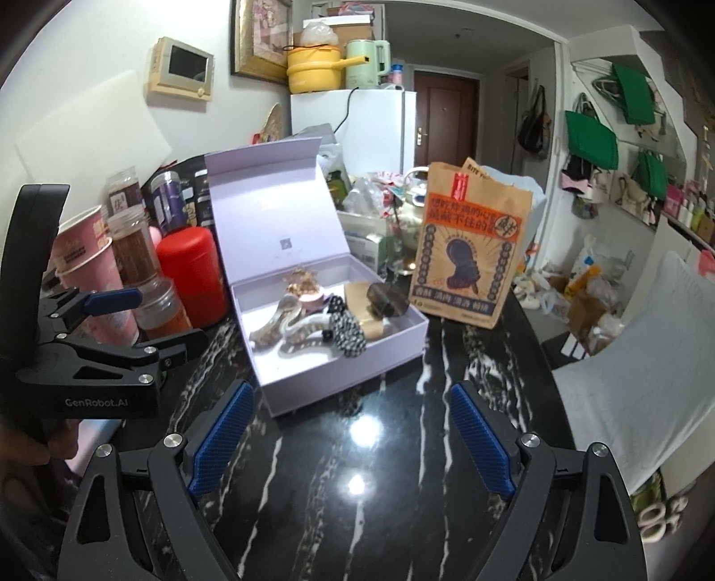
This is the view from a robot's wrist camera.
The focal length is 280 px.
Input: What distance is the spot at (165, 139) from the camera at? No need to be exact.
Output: The spot at (165, 139) lies at roughly 418mm from the camera.
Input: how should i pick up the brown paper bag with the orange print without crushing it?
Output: grip the top edge gently
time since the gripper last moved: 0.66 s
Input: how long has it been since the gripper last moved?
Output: it's been 0.66 s since the gripper last moved.
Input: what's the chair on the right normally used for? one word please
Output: sitting
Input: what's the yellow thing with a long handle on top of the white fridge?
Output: it's a yellow cooking pot.
